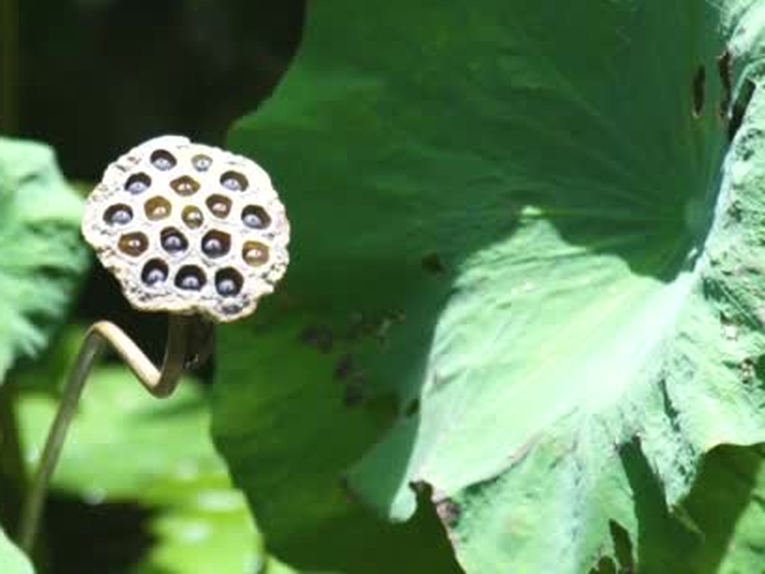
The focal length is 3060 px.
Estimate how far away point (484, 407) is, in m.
1.556
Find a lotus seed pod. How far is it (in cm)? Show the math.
Position in the image: (189, 230)
Edges: (96, 187), (284, 271)
Apparent size = √((284 - 96)² + (271 - 187)²) = 206 px
True size ≈ 9.2 cm
Depth = focal length × true size / apparent size = 3060 × 9.2 / 206 = 136.7 cm
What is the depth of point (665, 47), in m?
1.571
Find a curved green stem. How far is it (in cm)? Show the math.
Position in the image: (148, 373)
Edges: (17, 539), (185, 315)
Apparent size = √((185 - 17)² + (539 - 315)²) = 280 px
True size ≈ 12.7 cm
Depth = focal length × true size / apparent size = 3060 × 12.7 / 280 = 138.8 cm
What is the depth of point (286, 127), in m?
1.658
